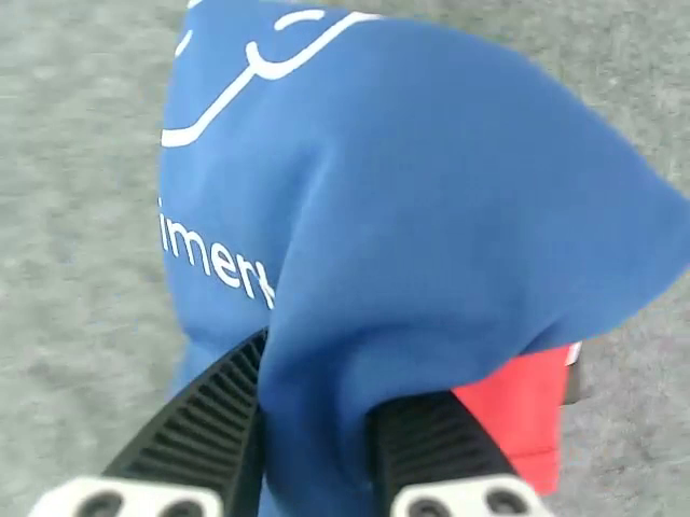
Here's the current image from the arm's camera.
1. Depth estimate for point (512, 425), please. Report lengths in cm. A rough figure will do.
The z-distance from the camera to point (512, 425) is 21 cm.
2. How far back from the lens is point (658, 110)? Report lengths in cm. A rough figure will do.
The camera is separated from point (658, 110) by 30 cm.
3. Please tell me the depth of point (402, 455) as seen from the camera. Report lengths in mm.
Point (402, 455) has a depth from the camera of 88 mm.
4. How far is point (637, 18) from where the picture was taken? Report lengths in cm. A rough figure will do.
From the lens, point (637, 18) is about 30 cm away.
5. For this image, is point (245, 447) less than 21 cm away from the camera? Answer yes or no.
yes
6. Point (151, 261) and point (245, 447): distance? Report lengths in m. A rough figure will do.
The Euclidean distance from point (151, 261) to point (245, 447) measures 0.20 m.
